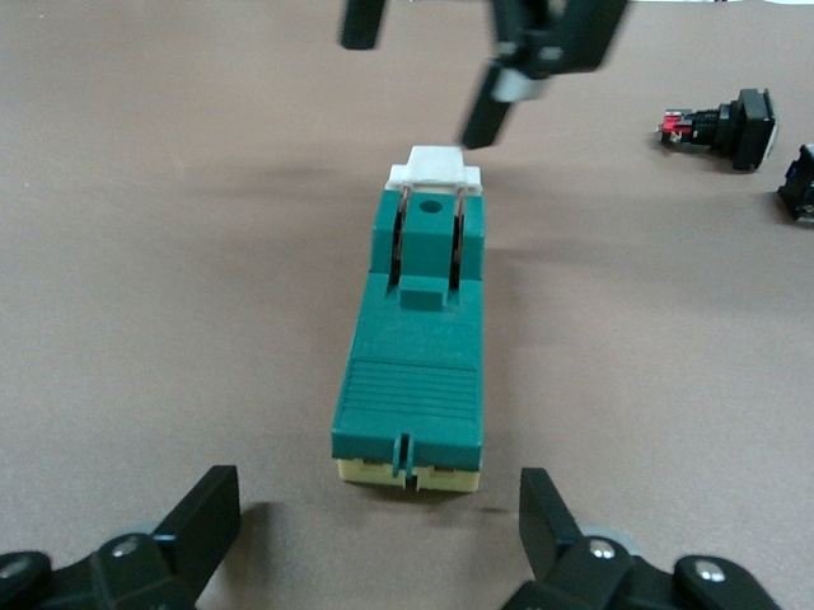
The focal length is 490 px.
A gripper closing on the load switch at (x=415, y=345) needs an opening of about 0.042 m.
